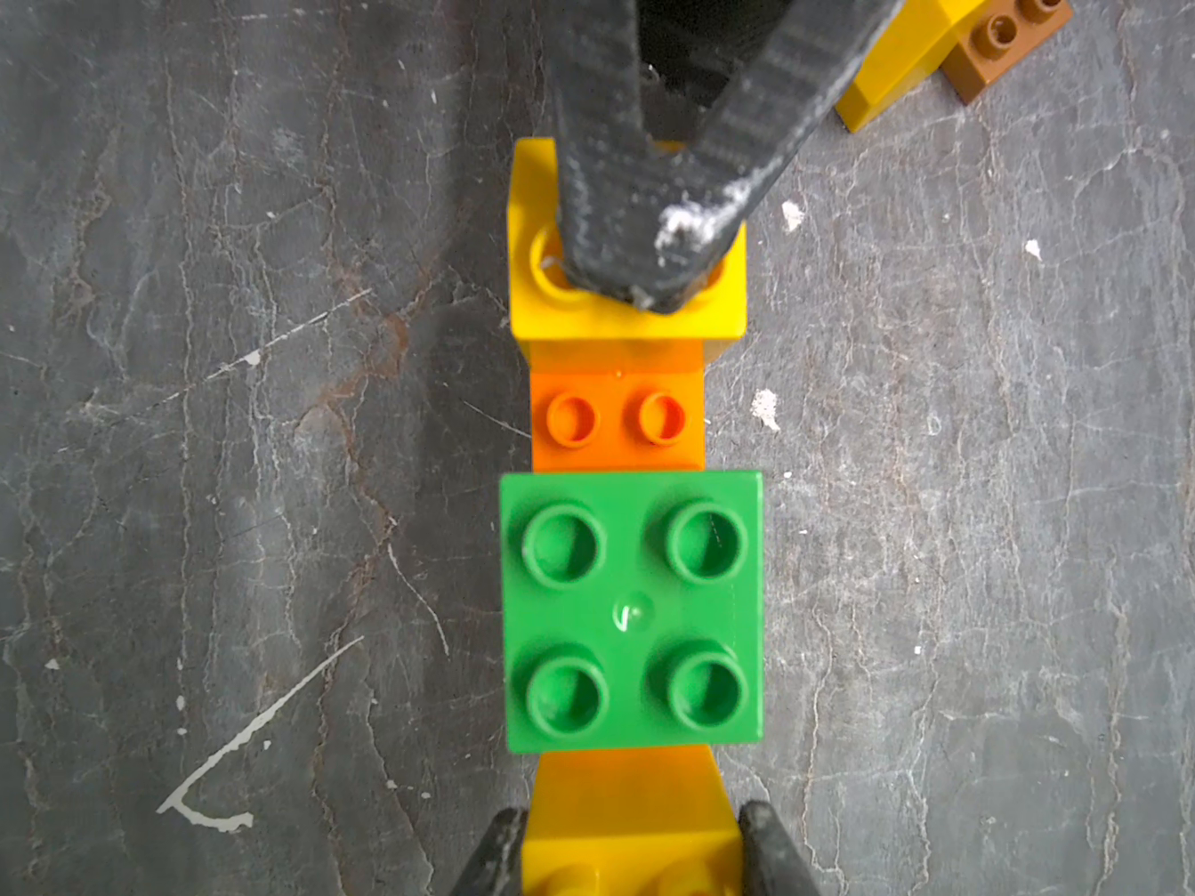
(1) Do you think the green square brick at pixel 632,558 is too wide for the gripper fingers if they open to 15 millimeters? True or false?
Solution: true
(2) When the small yellow lego brick at pixel 632,847 is moved to the green square brick at pixel 632,558, is the motion up or down in the image?
Solution: up
